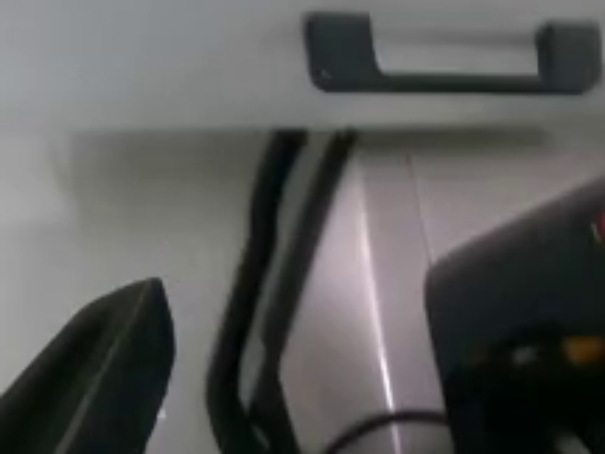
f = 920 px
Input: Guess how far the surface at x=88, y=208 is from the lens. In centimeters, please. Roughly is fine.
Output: 74 cm.
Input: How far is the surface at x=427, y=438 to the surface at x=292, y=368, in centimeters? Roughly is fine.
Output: 8 cm.
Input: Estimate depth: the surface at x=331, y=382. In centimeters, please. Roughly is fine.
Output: 48 cm.
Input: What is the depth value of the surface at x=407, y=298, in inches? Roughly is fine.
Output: 19 in.
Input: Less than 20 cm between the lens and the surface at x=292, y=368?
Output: No.
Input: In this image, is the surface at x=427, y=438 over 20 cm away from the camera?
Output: Yes.
